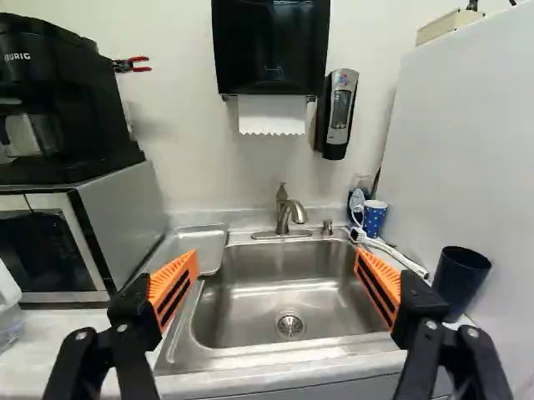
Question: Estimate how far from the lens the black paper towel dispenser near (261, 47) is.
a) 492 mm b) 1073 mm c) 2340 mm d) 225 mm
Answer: a)

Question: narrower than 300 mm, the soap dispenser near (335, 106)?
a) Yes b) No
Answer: a)

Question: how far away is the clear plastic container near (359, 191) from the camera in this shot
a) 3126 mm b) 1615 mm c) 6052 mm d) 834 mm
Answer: d)

